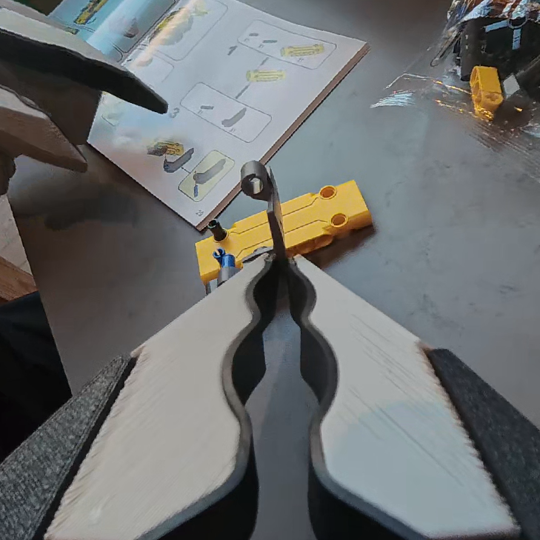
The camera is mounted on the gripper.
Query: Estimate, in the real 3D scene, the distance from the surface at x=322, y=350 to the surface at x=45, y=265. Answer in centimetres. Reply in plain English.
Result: About 23.7 centimeters apart.
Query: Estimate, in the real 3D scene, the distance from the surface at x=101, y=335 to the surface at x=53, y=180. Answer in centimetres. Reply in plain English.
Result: About 14.4 centimeters apart.
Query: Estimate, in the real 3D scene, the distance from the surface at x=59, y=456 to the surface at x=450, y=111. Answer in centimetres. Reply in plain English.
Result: About 19.6 centimeters apart.
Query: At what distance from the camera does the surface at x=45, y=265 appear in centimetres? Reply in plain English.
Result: That's 28.8 centimeters.
